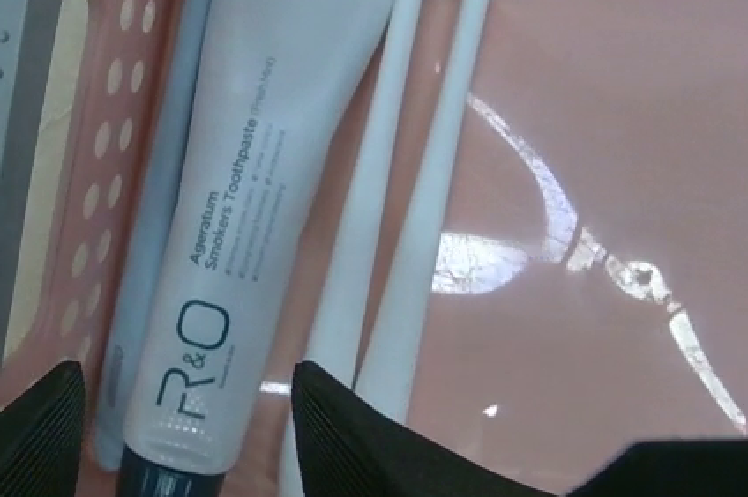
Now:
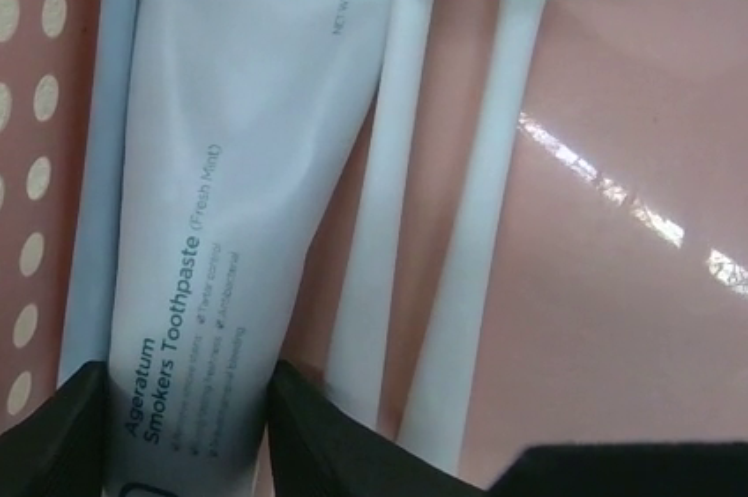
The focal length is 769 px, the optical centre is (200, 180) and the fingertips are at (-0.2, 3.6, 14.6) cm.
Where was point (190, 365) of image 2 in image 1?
[244, 210]
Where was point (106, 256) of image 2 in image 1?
[182, 137]
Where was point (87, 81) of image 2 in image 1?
[173, 11]
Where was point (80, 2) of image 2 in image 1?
out of view
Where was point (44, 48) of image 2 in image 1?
out of view
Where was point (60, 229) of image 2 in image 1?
[143, 122]
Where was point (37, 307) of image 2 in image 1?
[122, 179]
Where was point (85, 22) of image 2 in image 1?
out of view
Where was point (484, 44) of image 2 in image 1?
[456, 0]
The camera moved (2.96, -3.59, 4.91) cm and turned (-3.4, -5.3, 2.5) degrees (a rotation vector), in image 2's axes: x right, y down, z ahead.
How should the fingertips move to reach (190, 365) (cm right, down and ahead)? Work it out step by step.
Same point in image 1: (244, 210)
Lens distortion: small
With the camera's turn undone = (244, 210) rotated by (3.4, 5.3, -2.5) degrees = (316, 161)
Parallax in y = 161 − 365 = -204 px
Pixels from centre = 161 − 180 = -19 px
Depth = (focal length × move down − pixels from centre × move ahead) ÷ parallax = (769 × (-3.59) − (-19) × 4.91) ÷ (-204) = (-2760.71 − (-93.29)) ÷ (-204) = -2667.42 ÷ (-204) = 13.1 cm
Right of the camera = (x − centre x) × depth ÷ focal length = (190 − 200) × 13.1 ÷ 769 = -0.2 cm
Down from the camera = (y − centre y) × depth ÷ focal length = (365 − 180) × 13.1 ÷ 769 = 3.2 cm
Offset = (right, down, depth) − fingertips = (-0.2, 3.2, 13.1) − (-0.2, 3.6, 14.6) = (0.0, -0.4, -1.5) cm
Between the fingers? maybe
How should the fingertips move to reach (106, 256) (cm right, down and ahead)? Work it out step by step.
Same point in image 1: (182, 137)
Lens distortion: small
With the camera's turn undone = (182, 137) rotated by (3.4, 5.3, -2.5) degrees = (250, 90)
Parallax in y = 90 − 256 = -166 px
Pixels from centre = 90 − 180 = -90 px
Depth = (focal length × move down − pixels from centre × move ahead) ÷ parallax = (769 × (-3.59) − (-90) × 4.91) ÷ (-166) = (-2760.71 − (-441.9)) ÷ (-166) = -2318.81 ÷ (-166) = 14.0 cm
Right of the camera = (x − centre x) × depth ÷ focal length = (106 − 200) × 14.0 ÷ 769 = -1.7 cm
Down from the camera = (y − centre y) × depth ÷ focal length = (256 − 180) × 14.0 ÷ 769 = 1.4 cm
Offset = (right, down, depth) − fingertips = (-1.7, 1.4, 14.0) − (-0.2, 3.6, 14.6) = (-1.5, -2.2, -0.6) cm
Between the fingers? no
